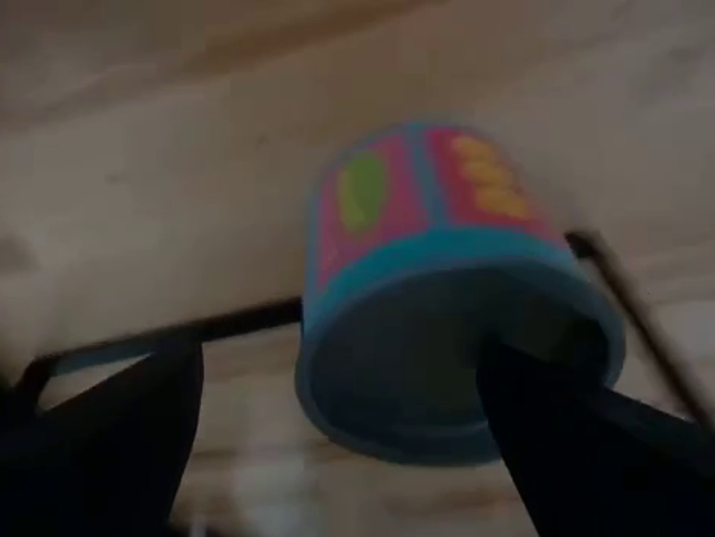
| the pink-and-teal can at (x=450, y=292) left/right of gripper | right |
